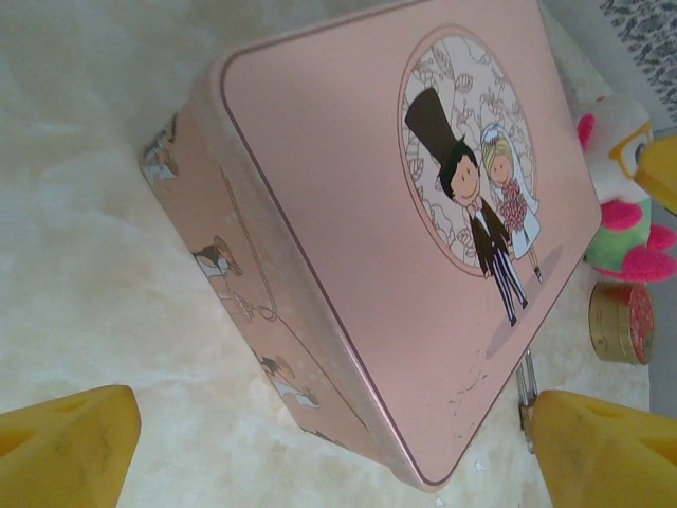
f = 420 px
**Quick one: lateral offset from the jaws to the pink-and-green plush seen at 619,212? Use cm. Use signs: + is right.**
28.1

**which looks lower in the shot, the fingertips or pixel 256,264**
the fingertips

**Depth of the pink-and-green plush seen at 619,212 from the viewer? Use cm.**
40.6

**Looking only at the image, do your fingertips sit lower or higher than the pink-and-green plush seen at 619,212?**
lower

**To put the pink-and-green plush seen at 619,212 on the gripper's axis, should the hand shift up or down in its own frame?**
down

